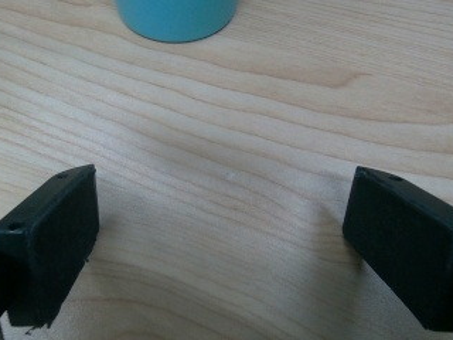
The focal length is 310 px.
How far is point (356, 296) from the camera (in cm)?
9.2
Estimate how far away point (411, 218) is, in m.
0.067
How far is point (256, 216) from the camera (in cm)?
10.4
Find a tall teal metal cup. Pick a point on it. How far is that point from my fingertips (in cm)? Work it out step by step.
Where the fingertips would meet: at (214, 187), depth ≈ 11.2 cm
Tall teal metal cup: at (167, 20), depth ≈ 13.1 cm
Ahead = object depth - fingertip depth = 13.1 - 11.2 = 1.9 cm
Right of the fingertips ≈ -1.9 cm
Down from the fingertips ≈ -7.0 cm
Distance = √(ahead² + right² + down²) = √(1.9² + (-1.9)² + (-7.0)²) = 7.5 cm
